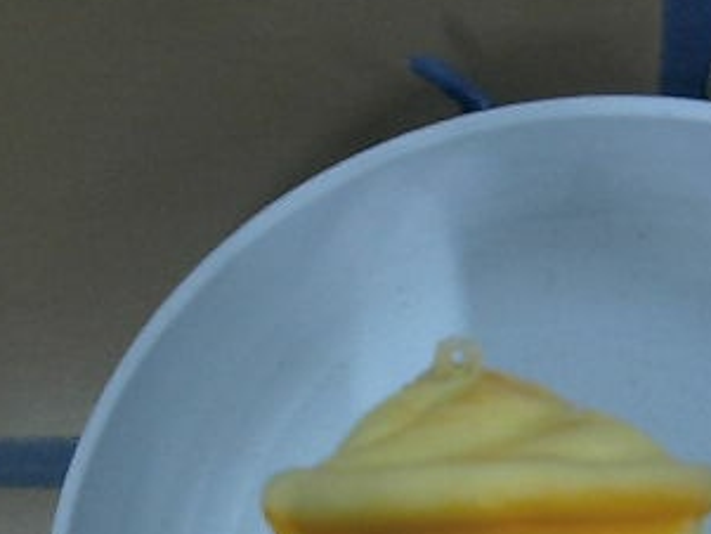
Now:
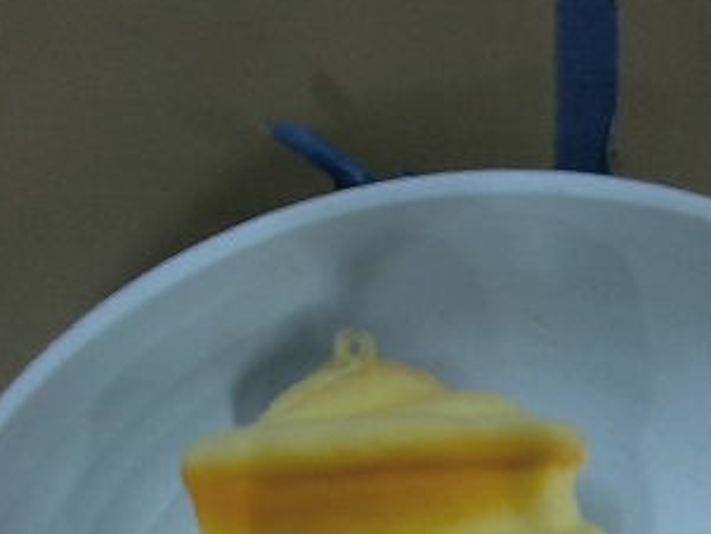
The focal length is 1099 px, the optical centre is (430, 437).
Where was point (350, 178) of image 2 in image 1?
[475, 103]
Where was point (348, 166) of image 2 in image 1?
[473, 94]
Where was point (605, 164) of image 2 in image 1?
[708, 94]
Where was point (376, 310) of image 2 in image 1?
[496, 224]
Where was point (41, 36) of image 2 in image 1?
out of view
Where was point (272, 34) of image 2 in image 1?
out of view
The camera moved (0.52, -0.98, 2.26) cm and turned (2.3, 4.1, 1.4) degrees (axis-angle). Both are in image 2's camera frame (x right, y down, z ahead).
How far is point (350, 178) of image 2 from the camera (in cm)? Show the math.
In image 1: (475, 103)
Lens distortion: small
With the camera's turn undone = (475, 103) rotated by (-2.3, -4.1, -1.4) degrees = (389, 151)
Parallax in x = 389 - 350 = 39 px
Pixels from centre = 389 - 430 = -41 px
Depth = (focal length * move right - pixels from centre * move ahead) / parallax = (1099 * 0.52 - (-41) * 2.26) / 39 = (571.48 - (-92.66)) / 39 = 664.14 / 39 = 17.0 cm
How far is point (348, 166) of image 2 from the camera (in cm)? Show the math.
In image 1: (473, 94)
Lens distortion: small
With the camera's turn undone = (473, 94) rotated by (-2.3, -4.1, -1.4) degrees = (387, 142)
Parallax in x = 387 - 348 = 39 px
Pixels from centre = 387 - 430 = -43 px
Depth = (focal length * move right - pixels from centre * move ahead) / parallax = (1099 * 0.52 - (-43) * 2.26) / 39 = (571.48 - (-97.18)) / 39 = 668.66 / 39 = 17.1 cm
